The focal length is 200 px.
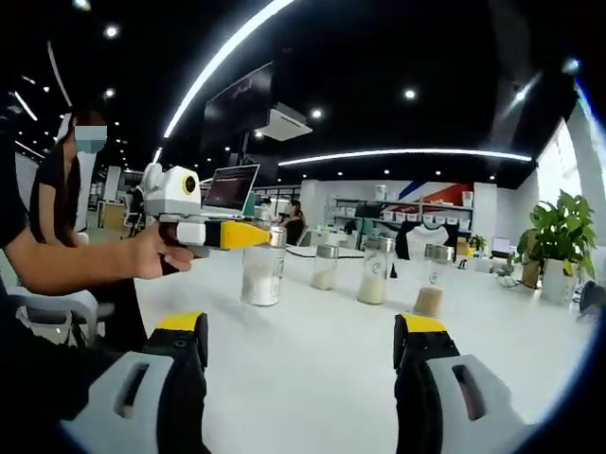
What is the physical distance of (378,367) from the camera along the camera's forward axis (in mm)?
147

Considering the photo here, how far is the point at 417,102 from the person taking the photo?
233.0 centimetres

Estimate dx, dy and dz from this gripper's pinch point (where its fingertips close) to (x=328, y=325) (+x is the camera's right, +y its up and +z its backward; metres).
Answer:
(0.024, -0.074, -0.110)

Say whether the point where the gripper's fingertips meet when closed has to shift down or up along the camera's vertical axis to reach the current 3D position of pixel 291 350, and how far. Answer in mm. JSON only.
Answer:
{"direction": "down", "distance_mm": 69}

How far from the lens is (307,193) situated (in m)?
5.935

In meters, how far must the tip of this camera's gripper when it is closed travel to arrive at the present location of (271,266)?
0.090

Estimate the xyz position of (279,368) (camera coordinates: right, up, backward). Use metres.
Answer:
(-0.018, -0.124, -0.142)

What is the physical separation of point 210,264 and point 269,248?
31.0 centimetres

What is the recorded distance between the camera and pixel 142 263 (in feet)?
0.634

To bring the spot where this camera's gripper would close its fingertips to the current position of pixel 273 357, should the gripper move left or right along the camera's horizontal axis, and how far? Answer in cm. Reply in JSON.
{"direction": "left", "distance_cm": 3.7}

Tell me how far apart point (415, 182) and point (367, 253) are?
18.358ft

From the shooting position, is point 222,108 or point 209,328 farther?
point 222,108

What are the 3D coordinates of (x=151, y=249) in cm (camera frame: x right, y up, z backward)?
(-18.7, -2.8, -19.9)

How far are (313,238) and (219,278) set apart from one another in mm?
3392

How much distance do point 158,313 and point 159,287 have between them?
3.47 inches

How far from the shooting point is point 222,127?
86.9 cm

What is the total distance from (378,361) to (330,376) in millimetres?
57

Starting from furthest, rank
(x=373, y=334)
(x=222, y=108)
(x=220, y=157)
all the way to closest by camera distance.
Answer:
(x=220, y=157) > (x=222, y=108) > (x=373, y=334)

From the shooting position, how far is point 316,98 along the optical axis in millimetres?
2942

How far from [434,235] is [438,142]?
137.27 inches

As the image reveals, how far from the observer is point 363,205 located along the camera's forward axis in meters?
4.039

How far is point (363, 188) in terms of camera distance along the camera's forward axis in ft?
18.393

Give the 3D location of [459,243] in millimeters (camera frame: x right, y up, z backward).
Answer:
(2237, -239, -2164)

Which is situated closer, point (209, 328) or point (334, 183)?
point (209, 328)

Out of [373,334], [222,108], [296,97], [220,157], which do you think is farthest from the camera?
[220,157]

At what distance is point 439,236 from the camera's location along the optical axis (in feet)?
3.298

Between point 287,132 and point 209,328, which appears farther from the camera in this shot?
point 287,132
